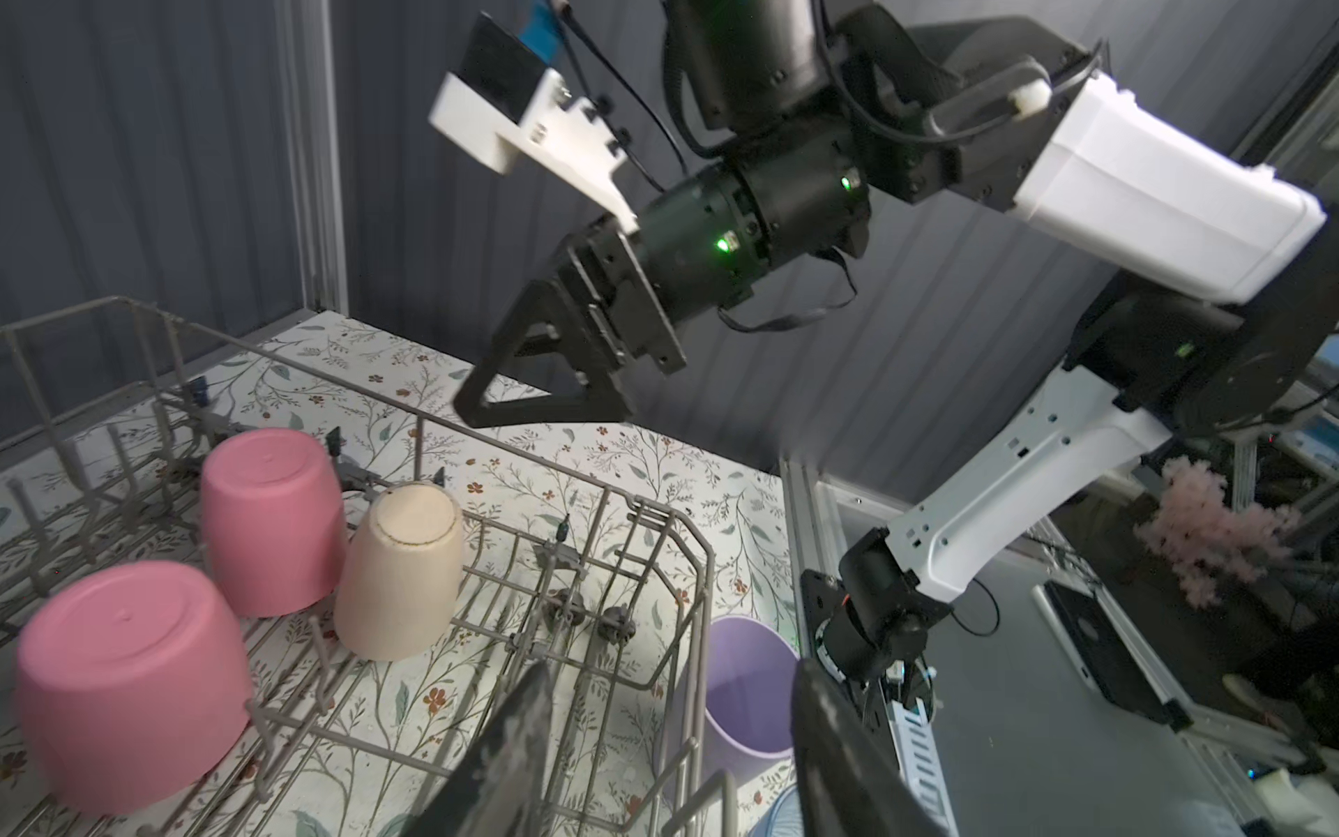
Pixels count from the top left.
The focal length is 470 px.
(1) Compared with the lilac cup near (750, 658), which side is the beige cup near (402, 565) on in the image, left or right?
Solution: left
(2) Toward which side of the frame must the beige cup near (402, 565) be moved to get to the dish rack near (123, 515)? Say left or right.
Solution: left
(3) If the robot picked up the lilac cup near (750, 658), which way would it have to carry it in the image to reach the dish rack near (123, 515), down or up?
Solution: up
